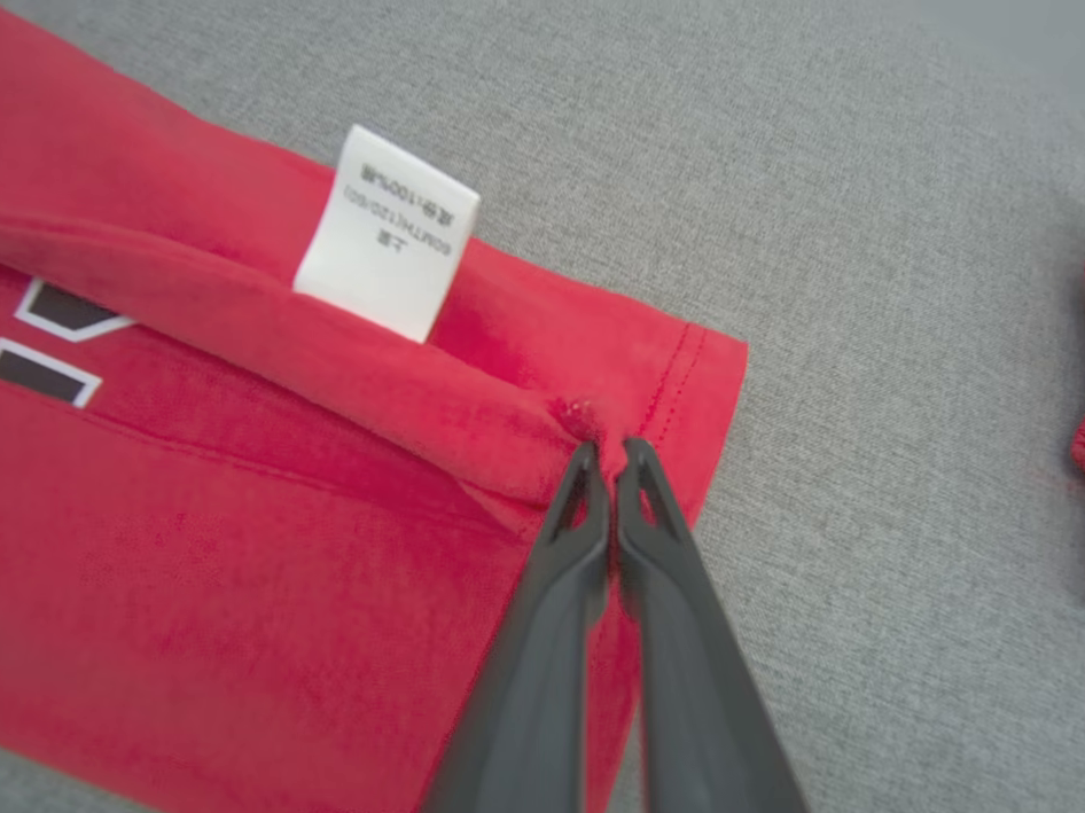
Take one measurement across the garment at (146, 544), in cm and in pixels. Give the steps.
True span ≈ 15.2 cm
Edge pixels: (47, 764), (320, 164)
Span in the image = √((320 − 47)² + (764 − 164)²) = 659 px
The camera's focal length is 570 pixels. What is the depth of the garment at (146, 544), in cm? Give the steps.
Distance from the camera = focal length × true span ÷ span in the image = 570 × 15.2 ÷ 659 = 13.1 cm
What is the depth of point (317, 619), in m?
0.13
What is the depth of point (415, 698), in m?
0.12
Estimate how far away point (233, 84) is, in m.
0.17
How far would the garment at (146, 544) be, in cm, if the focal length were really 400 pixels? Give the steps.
Distance from the camera = focal length × true span ÷ span in the image = 400 × 15.2 ÷ 659 = 9.2 cm
